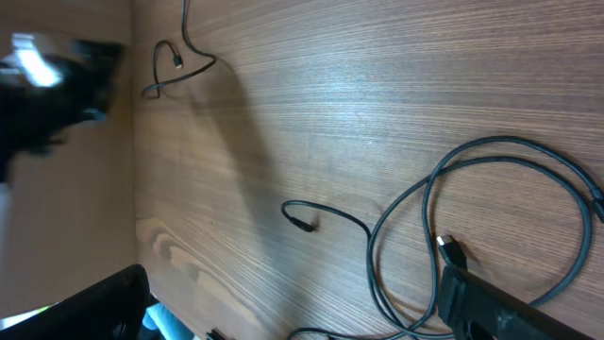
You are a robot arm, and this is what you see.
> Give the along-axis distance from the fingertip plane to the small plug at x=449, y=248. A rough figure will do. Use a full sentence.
The fingertips would draw level with the small plug at x=449, y=248 after a forward move of 19 cm.
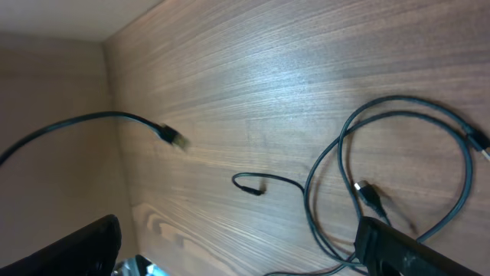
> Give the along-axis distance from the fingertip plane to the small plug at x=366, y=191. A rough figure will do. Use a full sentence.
The fingertips would draw level with the small plug at x=366, y=191 after a forward move of 20 cm.
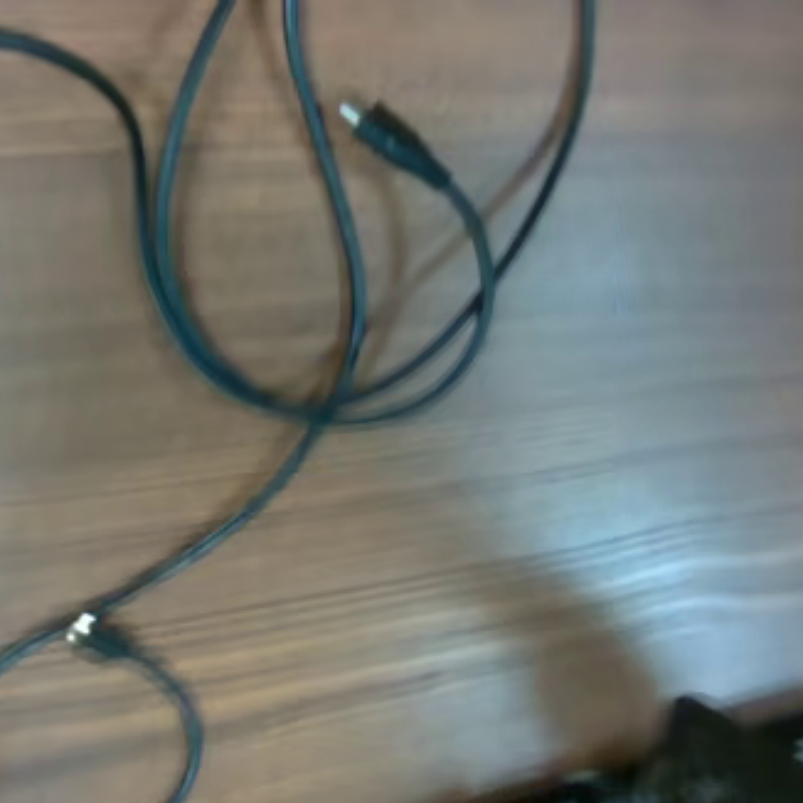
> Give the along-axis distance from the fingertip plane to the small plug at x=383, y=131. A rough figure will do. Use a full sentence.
The fingertips would draw level with the small plug at x=383, y=131 after a forward move of 27 cm.
